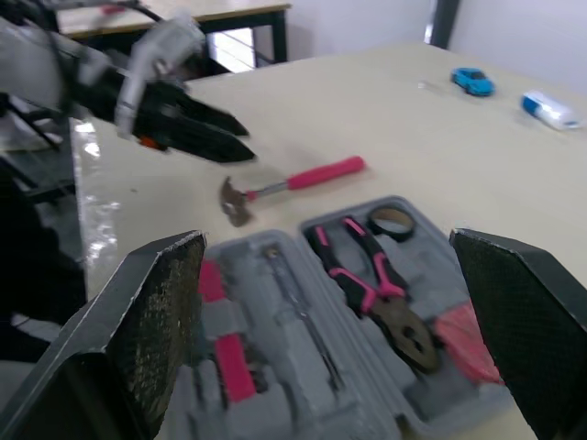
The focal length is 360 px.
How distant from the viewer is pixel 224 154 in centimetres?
34.2

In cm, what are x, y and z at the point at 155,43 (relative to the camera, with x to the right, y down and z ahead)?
(-11.0, -14.1, 28.6)

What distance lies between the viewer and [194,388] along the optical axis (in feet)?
0.73

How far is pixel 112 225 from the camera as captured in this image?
377 mm

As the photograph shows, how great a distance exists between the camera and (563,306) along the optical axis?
60mm

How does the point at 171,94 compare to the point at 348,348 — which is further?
the point at 171,94

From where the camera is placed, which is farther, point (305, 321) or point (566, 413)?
point (305, 321)

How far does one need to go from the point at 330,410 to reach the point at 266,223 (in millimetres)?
199

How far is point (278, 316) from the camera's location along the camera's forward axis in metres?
0.27

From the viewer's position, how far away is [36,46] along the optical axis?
0.893 ft

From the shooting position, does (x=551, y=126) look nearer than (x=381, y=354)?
No

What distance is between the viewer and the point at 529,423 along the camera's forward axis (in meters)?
0.07

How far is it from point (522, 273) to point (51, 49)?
0.34 metres

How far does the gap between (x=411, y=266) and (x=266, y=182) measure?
20.2cm

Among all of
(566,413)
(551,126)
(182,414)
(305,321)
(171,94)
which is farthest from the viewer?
(551,126)

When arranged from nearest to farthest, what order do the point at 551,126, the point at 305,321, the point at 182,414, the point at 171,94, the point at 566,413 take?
1. the point at 566,413
2. the point at 182,414
3. the point at 305,321
4. the point at 171,94
5. the point at 551,126

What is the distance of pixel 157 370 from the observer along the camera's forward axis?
0.07 meters

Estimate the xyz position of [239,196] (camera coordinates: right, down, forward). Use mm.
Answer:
(-57, -25, 385)

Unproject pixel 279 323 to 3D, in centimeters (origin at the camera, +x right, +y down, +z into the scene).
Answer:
(-1.0, 7.5, 26.2)

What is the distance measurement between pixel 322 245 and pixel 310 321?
0.249ft

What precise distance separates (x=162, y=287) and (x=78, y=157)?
51.1cm

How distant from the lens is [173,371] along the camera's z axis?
7.4 centimetres

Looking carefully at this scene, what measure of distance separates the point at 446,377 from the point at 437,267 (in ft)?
0.33
